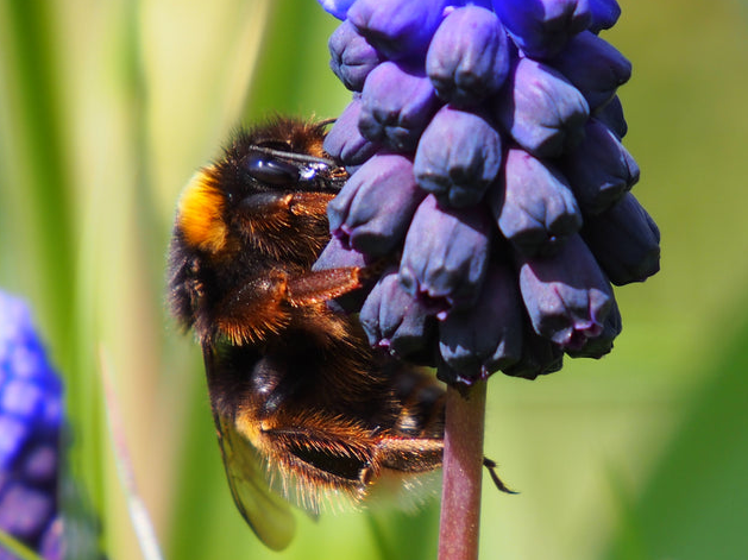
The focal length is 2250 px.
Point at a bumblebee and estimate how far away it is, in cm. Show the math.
Location: (289, 334)
Edge pixels: (234, 142), (344, 503)
Size in pixels = sqrt((344 - 234)^2 + (503 - 142)^2) = 377 px
Actual size: about 2.1 cm
Distance = focal length * actual size / size in pixels = 2250 * 2.1 / 377 = 12.5 cm
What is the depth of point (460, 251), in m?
0.103
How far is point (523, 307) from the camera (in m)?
0.106
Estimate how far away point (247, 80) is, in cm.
16.1
